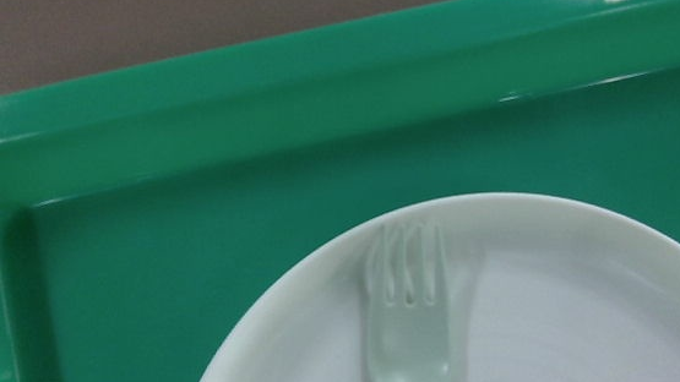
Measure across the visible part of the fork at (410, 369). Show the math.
Physical span ≈ 2.3 cm
Edges: (368, 369), (449, 369)
Span in the image = 449 - 368 = 81 px
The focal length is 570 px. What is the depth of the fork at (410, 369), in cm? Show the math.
Distance from the camera = focal length × physical span / span in the image = 570 × 2.3 / 81 = 16.2 cm
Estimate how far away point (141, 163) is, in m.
0.169
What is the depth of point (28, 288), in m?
0.173
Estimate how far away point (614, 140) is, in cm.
18.4
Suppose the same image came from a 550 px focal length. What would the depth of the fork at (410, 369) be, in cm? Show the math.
Distance from the camera = focal length × physical span / span in the image = 550 × 2.3 / 81 = 15.6 cm
